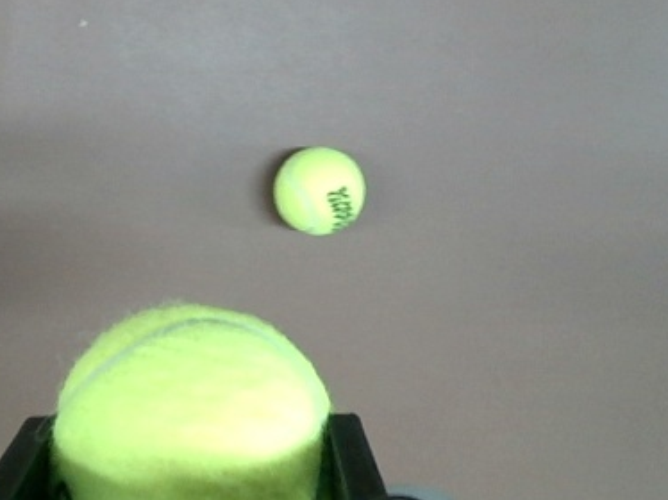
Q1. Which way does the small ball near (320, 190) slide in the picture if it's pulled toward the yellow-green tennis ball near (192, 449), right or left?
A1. Left

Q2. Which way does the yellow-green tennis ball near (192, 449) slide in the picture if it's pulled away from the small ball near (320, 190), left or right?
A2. Left

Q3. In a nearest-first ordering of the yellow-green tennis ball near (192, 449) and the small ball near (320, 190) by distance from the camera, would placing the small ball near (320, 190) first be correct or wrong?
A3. Wrong

